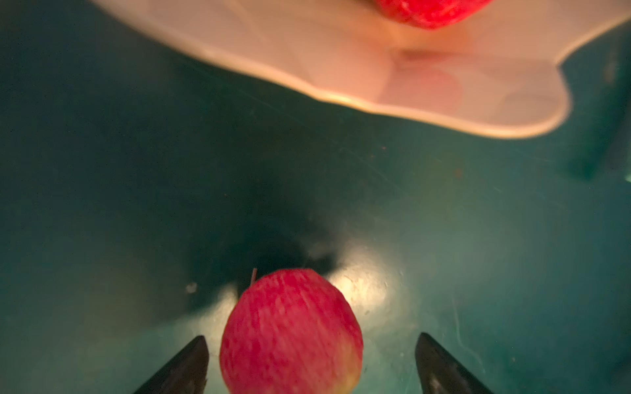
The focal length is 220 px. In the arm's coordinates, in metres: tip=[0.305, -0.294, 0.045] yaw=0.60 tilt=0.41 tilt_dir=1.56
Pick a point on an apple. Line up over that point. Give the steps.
Apple: pixel (291, 332)
Where the gripper would land: (313, 328)
Offset right in the image ≈ -0.011 m
Offset up in the image ≈ 0.009 m
Image right, in the arm's axes = (cos(yaw), sin(yaw)) = (cos(0.60), sin(0.60)) = (0.825, 0.565)
Image up, in the arm's axes = (-sin(yaw), cos(yaw)) = (-0.565, 0.825)
Move = offset right × image right + offset up × image up = -0.011 × (0.825, 0.565) + 0.009 × (-0.565, 0.825) = (-0.014, 0.001) m
Target = tip + move = (0.305, -0.294) + (-0.014, 0.001) = (0.291, -0.293) m
Distance to move = √((-0.014)² + 0.001²) = 0.014 m
Lined up before the move (within 0.02 m)? 0.014 < 0.02, so yes
